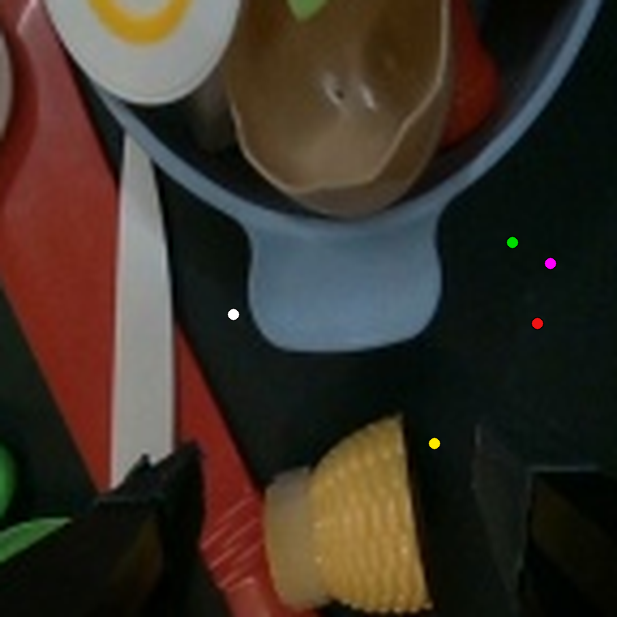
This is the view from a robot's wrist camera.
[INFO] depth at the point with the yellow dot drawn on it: 8.0in
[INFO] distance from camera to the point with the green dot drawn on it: 8.0in
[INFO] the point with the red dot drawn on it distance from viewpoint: 8.0in
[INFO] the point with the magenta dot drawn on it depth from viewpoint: 8.0in
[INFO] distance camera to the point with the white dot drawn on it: 7.9in
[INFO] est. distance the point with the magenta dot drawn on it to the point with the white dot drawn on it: 3.7in
